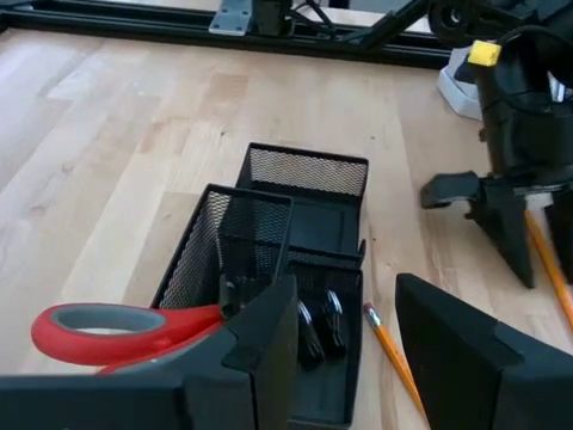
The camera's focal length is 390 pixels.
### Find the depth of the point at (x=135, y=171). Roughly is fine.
It's about 38 cm away.

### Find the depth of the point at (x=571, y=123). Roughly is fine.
It's about 25 cm away.

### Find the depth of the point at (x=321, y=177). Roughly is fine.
It's about 35 cm away.

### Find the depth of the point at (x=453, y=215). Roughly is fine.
It's about 35 cm away.

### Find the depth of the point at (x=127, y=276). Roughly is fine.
It's about 30 cm away.

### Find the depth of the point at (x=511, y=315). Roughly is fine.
It's about 29 cm away.

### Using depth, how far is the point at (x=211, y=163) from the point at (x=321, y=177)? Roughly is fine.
Looks like 11 cm.

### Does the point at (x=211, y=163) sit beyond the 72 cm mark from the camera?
nope

